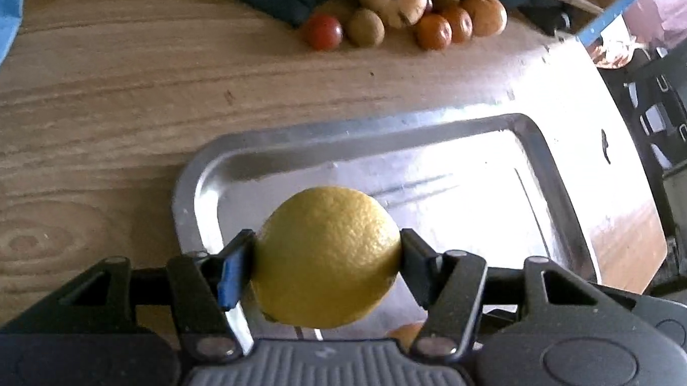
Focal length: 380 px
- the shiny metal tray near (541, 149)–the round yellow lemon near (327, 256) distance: 10.2 inches
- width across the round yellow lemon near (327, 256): 1.9 inches
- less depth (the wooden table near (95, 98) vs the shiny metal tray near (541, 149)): the wooden table
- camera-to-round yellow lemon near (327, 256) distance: 4.5 inches
